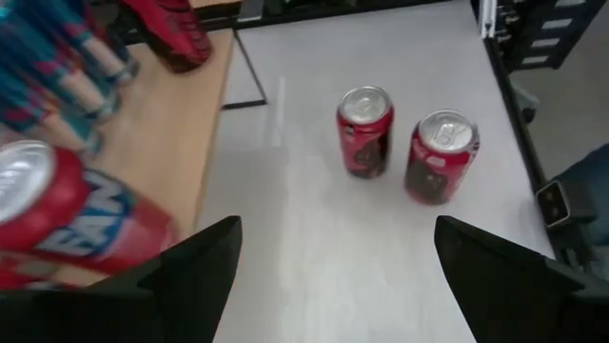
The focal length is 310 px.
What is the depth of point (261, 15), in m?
0.619
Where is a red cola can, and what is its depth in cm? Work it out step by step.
Pixel: (364, 113)
Edges: (339, 131), (390, 131)
Span in pixels = 390 - 339 = 51 px
Physical span ≈ 5.6 cm
Depth = focal length × physical span / span in pixels = 310 × 5.6 / 51 = 34.0 cm
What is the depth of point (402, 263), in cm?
36.4
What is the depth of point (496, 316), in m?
0.076
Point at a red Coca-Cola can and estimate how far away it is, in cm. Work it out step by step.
Pixel: (444, 143)
Edges: (411, 142), (465, 170)
Span in pixels = √((465 - 411)² + (170 - 142)²) = 61 px
Physical span ≈ 5.9 cm
Depth = focal length × physical span / span in pixels = 310 × 5.9 / 61 = 30.0 cm
